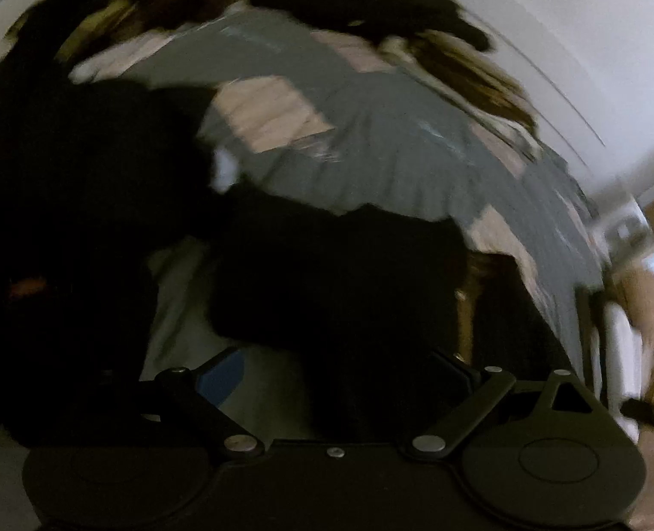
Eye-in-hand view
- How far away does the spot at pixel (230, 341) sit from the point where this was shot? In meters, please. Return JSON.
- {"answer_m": 0.274}
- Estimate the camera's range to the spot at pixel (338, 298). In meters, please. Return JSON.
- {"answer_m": 0.300}
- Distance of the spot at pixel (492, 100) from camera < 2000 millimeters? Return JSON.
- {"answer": true}
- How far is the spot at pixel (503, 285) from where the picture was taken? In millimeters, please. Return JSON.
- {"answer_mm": 438}
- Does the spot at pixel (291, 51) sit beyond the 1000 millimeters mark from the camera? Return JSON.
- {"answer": false}
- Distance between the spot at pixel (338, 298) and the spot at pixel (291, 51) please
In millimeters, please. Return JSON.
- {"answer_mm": 648}
